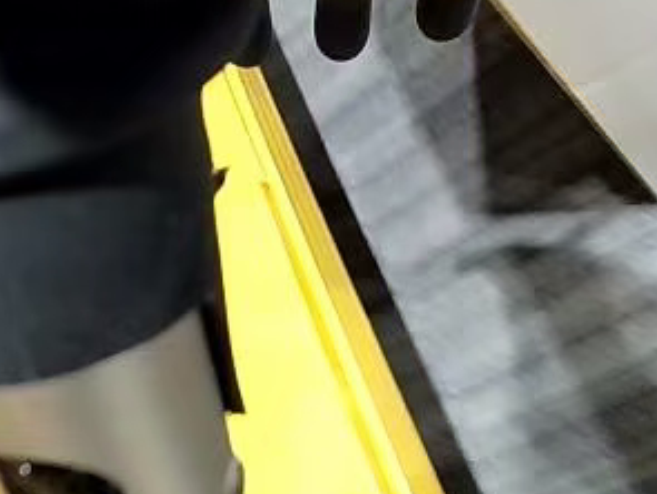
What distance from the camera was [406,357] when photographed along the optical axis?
64.3 cm

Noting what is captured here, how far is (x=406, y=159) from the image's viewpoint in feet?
2.11

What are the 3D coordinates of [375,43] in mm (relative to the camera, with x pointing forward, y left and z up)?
(664, -45, 207)

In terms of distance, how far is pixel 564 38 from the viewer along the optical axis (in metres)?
0.20

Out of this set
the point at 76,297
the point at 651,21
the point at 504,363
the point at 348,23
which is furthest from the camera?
the point at 504,363

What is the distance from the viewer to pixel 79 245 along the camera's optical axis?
61 millimetres

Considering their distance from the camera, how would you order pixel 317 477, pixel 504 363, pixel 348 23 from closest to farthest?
pixel 348 23 < pixel 317 477 < pixel 504 363

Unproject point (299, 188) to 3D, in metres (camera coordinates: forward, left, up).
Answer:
(0.516, 0.025, 0.046)

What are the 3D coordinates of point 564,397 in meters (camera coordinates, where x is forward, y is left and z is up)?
(0.572, -0.188, -0.120)

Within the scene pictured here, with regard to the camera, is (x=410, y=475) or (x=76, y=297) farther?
(x=410, y=475)

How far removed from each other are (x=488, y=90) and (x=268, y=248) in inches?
10.47

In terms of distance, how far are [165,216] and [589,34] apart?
0.18m

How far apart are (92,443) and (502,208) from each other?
0.55 metres

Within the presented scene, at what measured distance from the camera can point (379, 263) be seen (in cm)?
65.7

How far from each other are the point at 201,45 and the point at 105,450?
0.04 m

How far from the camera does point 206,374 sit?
80 mm

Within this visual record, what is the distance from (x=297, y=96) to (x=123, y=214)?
0.67 metres

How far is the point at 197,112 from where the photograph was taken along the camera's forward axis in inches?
2.64

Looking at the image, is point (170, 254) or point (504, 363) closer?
point (170, 254)

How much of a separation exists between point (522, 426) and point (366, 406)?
7.81 inches

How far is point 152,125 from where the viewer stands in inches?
2.38

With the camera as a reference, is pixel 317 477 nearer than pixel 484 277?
Yes

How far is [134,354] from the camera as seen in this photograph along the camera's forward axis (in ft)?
0.23
